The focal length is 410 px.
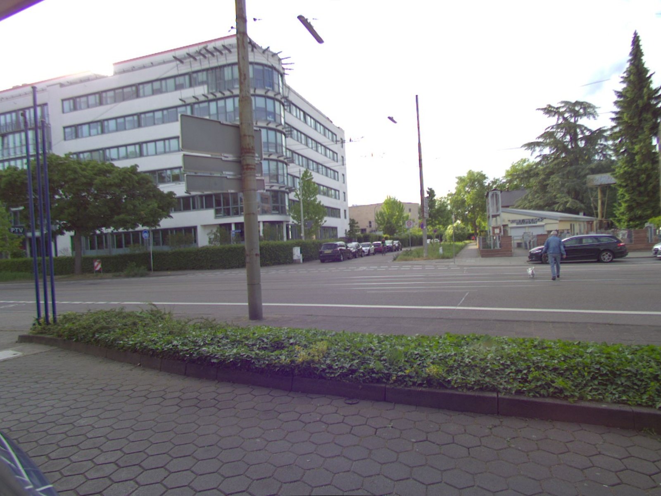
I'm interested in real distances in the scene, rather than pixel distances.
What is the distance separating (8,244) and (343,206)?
4691cm

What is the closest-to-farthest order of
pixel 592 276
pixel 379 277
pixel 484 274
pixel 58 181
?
pixel 592 276 → pixel 484 274 → pixel 379 277 → pixel 58 181

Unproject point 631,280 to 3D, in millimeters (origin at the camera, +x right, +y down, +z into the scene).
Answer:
(9558, 1009, 12925)

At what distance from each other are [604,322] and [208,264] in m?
29.5

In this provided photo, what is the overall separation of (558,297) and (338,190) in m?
61.0

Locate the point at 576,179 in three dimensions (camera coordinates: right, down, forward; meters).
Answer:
(42.04, -11.39, 69.52)

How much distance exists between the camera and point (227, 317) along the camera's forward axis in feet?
33.5

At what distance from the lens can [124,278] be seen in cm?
3105

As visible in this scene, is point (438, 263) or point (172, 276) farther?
point (172, 276)

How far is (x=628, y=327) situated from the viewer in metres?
6.76

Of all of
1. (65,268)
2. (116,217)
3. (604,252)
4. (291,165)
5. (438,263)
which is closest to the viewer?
(604,252)

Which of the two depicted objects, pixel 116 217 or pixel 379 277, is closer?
pixel 379 277

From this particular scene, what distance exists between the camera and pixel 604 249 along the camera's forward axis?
872 inches

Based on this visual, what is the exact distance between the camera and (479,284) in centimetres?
1411

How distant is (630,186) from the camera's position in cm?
3862

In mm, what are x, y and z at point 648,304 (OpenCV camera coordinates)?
(7235, 1245, 9255)

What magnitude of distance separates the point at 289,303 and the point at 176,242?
31.1 meters

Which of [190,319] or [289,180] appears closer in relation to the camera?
[190,319]

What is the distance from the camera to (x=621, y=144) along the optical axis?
127ft

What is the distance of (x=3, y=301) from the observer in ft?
61.2

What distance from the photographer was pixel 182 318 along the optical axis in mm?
10381

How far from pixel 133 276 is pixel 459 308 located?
89.6 ft

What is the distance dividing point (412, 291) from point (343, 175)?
204ft
